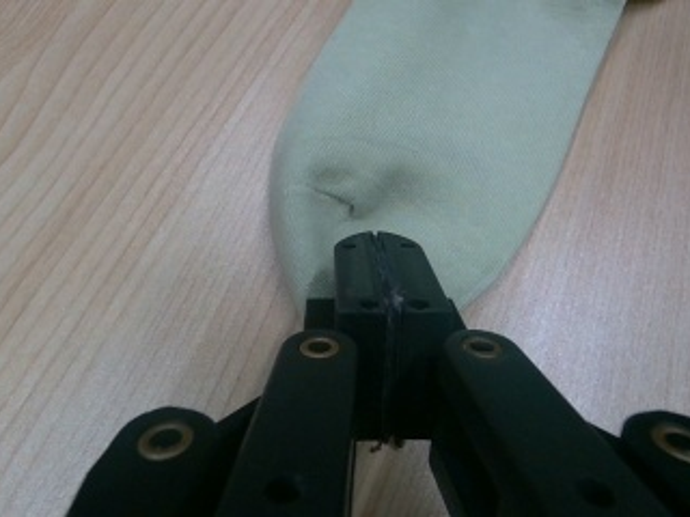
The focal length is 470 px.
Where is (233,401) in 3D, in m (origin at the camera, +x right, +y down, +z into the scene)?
(-0.025, 0.032, 0.104)

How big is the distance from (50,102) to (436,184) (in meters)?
0.122

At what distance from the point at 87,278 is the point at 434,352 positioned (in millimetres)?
90

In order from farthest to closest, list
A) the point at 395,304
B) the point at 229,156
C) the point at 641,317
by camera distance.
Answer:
the point at 229,156 > the point at 641,317 > the point at 395,304

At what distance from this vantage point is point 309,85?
0.458ft

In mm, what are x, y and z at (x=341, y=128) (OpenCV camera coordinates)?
(-1, -32, 115)

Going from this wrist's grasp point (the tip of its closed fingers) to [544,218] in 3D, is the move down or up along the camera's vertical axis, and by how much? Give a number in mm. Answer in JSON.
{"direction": "up", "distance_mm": 18}

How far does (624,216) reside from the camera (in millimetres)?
124

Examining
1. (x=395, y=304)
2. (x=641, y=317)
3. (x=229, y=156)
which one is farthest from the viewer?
(x=229, y=156)

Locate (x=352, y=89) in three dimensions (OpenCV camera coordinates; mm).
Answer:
(2, -45, 124)

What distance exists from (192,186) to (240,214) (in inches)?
0.66

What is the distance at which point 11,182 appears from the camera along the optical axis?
130 mm

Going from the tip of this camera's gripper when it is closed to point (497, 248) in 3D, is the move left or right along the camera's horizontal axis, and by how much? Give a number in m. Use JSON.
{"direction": "right", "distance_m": 0.032}

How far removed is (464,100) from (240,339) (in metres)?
0.087

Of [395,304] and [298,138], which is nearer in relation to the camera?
[395,304]

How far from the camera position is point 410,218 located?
107 millimetres

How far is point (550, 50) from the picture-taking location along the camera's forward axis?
0.486 feet

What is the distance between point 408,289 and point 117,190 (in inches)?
3.58

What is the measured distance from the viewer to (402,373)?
7.6cm

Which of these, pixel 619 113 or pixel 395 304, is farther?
pixel 619 113

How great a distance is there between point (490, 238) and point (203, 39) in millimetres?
113

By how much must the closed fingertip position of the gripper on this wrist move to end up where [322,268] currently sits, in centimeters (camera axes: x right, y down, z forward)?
(-1.1, -0.5, -1.4)

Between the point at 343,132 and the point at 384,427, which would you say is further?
the point at 343,132

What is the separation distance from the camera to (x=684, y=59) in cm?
14.8

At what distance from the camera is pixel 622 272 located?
0.117 m

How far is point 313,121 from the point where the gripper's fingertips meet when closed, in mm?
45

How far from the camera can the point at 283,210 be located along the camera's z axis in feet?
0.344
